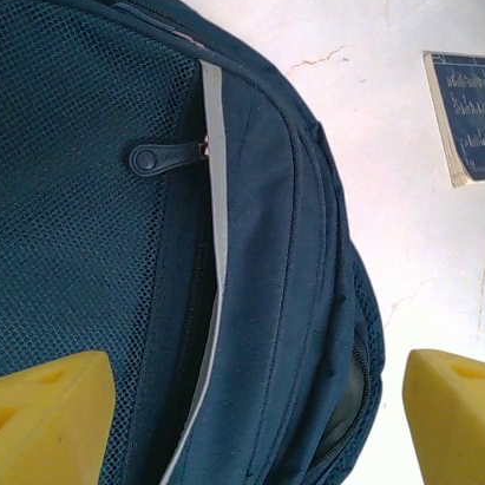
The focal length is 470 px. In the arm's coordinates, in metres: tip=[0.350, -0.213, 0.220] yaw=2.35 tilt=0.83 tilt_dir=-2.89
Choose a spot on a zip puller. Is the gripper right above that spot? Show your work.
Zip puller: at (162, 157)
Spot straight below the gripper: (133, 347)
Error right in the picture ≈ 0.005 m
Error up in the picture ≈ 0.074 m
Picture right, in the arm's axes = (cos(yaw), sin(yaw)) = (cos(2.35), sin(2.35)) = (-0.703, 0.711)
Picture up, in the arm's axes = (-sin(yaw), cos(yaw)) = (-0.711, -0.703)
Move = error right · picture right + error up · picture up = 0.005 · (-0.703, 0.711) + 0.074 · (-0.711, -0.703) = (-0.056, -0.048) m
Goal = tip + move = (0.350, -0.213) + (-0.056, -0.048) = (0.294, -0.261) m
Length of the move = √((-0.056)² + (-0.048)²) = 0.074 m
Lined up (within 0.02 m)? 0.074 ≥ 0.02, so no
